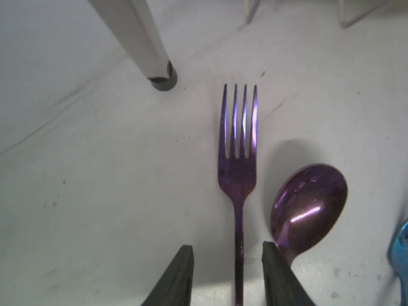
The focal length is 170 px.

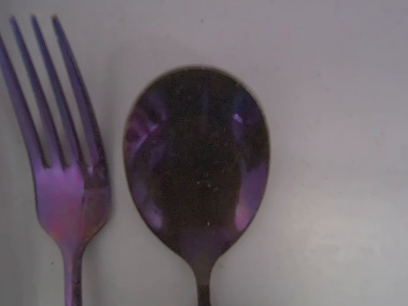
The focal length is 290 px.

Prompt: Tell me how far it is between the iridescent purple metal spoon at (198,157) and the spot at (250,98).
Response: roughly 2 cm

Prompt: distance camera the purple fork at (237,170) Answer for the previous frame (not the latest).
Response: roughly 10 cm

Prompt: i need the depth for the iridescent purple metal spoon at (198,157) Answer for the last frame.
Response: roughly 9 cm

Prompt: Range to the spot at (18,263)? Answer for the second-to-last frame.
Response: roughly 10 cm

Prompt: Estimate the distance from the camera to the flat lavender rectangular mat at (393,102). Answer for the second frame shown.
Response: roughly 9 cm

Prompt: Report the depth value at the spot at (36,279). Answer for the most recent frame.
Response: roughly 9 cm

